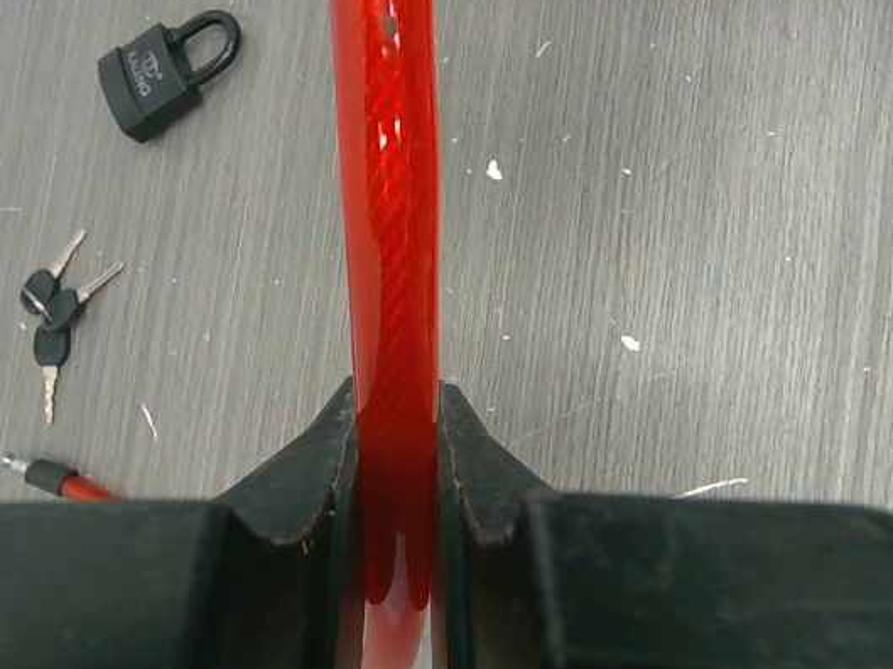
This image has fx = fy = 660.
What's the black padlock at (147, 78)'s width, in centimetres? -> I'd estimate 5.1 cm.
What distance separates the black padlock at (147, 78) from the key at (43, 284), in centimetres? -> About 14.9 cm apart.
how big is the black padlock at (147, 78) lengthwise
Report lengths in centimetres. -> About 9.0 cm.
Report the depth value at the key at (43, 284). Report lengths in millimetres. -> 421 mm, roughly.
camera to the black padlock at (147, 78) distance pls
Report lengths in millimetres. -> Its depth is about 383 mm.
